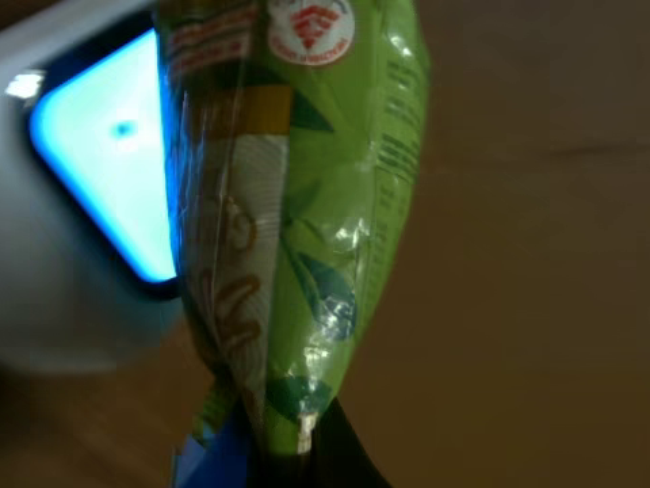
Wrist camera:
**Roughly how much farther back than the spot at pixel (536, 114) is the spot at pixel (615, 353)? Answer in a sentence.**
Along the optical axis, the spot at pixel (615, 353) lies beyond the spot at pixel (536, 114) by 0.078 m.

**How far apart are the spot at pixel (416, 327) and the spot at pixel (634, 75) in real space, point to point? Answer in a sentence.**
The vector from the spot at pixel (416, 327) to the spot at pixel (634, 75) has a length of 0.192 m.

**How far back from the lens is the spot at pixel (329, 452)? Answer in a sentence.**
The distance between the lens and the spot at pixel (329, 452) is 0.063 m.

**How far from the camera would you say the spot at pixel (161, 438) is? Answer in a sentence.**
The spot at pixel (161, 438) lies at roughly 0.197 m from the camera.

